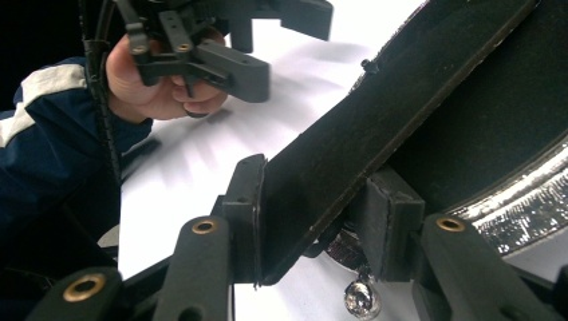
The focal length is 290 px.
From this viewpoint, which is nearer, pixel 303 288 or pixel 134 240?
pixel 303 288

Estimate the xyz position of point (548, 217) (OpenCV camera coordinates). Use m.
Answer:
(0.059, 0.013, 0.065)

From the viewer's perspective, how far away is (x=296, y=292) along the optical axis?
130 millimetres

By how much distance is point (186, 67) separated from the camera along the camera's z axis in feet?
0.504

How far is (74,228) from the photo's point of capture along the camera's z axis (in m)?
0.391

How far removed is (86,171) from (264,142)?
21.0 cm

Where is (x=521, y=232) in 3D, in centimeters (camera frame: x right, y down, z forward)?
(5.5, 1.7, 6.7)

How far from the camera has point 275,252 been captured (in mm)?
79

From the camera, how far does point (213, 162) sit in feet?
0.782

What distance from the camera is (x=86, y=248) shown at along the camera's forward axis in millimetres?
409

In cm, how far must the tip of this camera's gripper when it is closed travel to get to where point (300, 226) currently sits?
3.6

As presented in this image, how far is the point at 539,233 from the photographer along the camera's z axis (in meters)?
0.066

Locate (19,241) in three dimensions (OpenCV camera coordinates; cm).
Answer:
(-30.7, 9.5, 33.6)

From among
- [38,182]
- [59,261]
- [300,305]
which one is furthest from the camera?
[59,261]

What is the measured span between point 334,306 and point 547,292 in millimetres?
79

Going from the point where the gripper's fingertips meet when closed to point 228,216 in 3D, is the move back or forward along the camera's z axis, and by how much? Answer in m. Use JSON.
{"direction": "back", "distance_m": 0.042}

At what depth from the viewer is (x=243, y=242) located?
7.2 cm

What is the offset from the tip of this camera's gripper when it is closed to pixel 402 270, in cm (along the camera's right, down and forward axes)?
(2.0, 2.0, -4.2)

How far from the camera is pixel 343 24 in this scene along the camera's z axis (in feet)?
0.908

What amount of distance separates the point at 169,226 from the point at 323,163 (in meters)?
0.162

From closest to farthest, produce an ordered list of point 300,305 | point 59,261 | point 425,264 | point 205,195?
point 425,264 < point 300,305 < point 205,195 < point 59,261

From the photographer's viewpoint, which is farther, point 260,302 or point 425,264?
point 260,302

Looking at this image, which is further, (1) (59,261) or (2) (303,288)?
(1) (59,261)

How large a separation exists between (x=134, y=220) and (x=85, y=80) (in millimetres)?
137

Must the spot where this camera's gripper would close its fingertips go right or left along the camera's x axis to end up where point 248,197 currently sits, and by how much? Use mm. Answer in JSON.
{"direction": "left", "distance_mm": 18}

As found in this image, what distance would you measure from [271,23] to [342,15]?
0.126m

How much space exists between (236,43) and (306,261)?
6.58 inches
